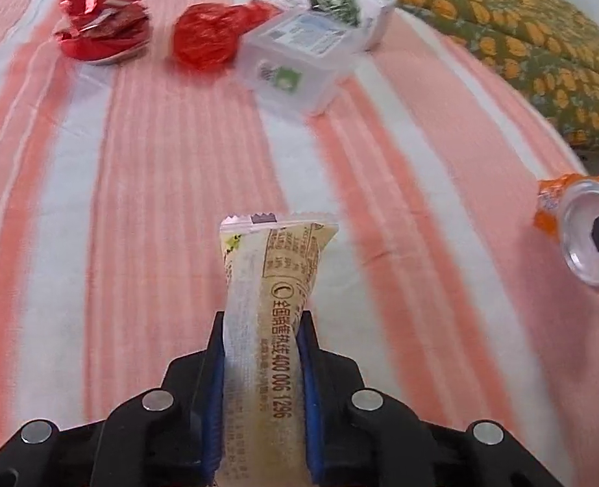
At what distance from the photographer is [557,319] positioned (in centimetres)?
18.1

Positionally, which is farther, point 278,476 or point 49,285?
point 49,285

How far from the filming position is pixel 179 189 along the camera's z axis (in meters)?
0.172

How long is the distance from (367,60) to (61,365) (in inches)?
11.47

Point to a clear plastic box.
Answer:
(298, 63)

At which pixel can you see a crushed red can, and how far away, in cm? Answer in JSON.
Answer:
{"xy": [100, 21], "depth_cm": 17.1}

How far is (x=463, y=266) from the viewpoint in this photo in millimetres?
185

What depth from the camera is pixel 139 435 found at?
0.064m

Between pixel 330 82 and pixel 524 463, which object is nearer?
pixel 524 463

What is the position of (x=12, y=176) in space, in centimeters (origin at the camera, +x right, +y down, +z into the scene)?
(-13.7, -3.2, 15.2)

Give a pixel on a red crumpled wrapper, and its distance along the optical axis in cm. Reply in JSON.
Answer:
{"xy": [207, 34], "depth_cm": 20.9}

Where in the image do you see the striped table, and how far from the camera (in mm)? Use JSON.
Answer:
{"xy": [6, 199], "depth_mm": 144}

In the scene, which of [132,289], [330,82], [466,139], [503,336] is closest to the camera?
[132,289]

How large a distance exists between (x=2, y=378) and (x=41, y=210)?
7.6 centimetres

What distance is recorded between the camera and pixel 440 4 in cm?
48.9

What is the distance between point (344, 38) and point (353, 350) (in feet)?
0.639

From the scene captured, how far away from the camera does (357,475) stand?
6.5 centimetres

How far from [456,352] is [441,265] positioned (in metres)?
0.044

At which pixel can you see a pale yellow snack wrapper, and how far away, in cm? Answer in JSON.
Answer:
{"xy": [276, 290], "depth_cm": 11.1}

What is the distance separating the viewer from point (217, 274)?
5.96 inches

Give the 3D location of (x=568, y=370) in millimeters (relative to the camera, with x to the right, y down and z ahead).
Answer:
(140, 66, 164)

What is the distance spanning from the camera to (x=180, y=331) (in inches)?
5.31
